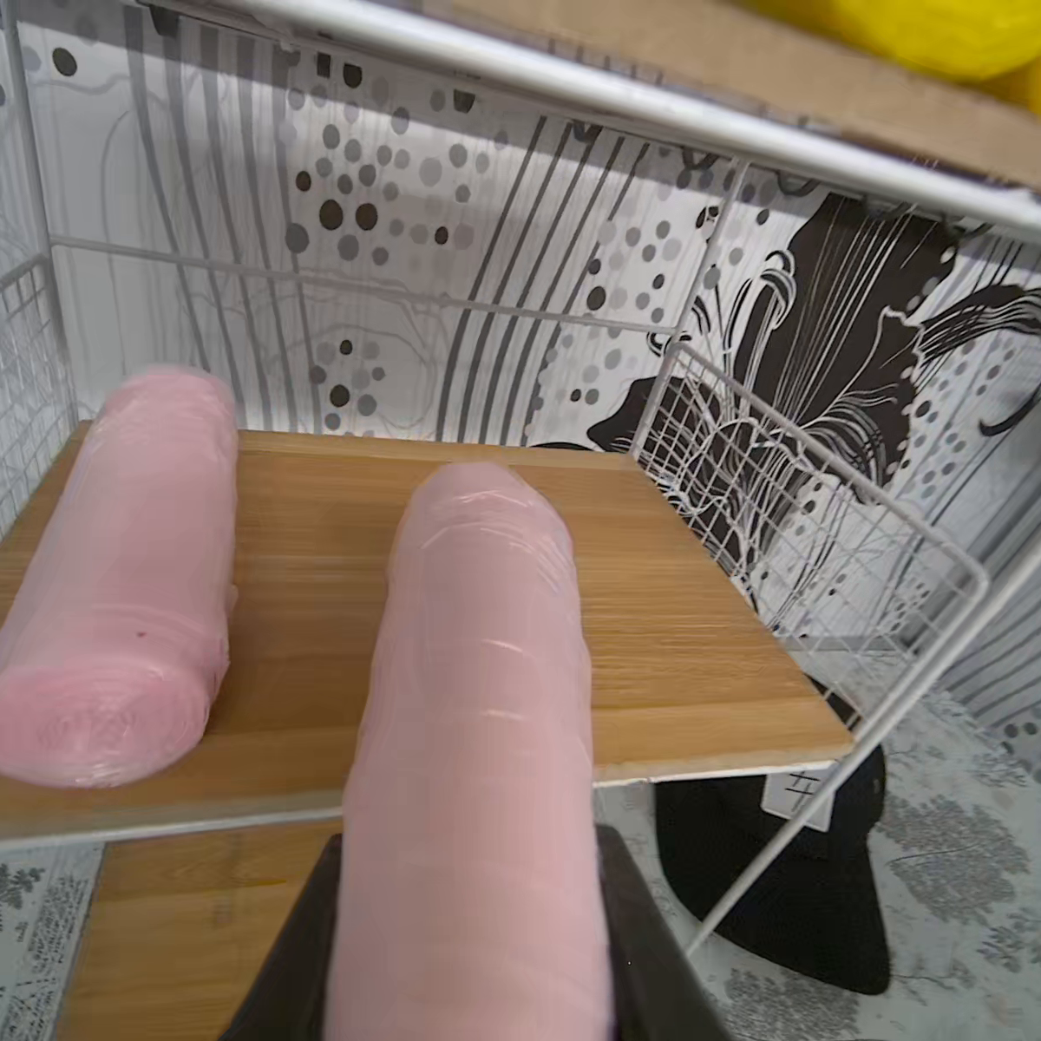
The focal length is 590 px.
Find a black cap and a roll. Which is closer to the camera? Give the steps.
Black cap: pixel (808, 916), depth ≈ 39.4 cm
Roll: pixel (102, 670), depth ≈ 13.0 cm
Comparison: 13.0 < 39.4
Closer: roll
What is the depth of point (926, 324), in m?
0.49
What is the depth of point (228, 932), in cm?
33.0
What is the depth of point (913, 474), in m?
0.59
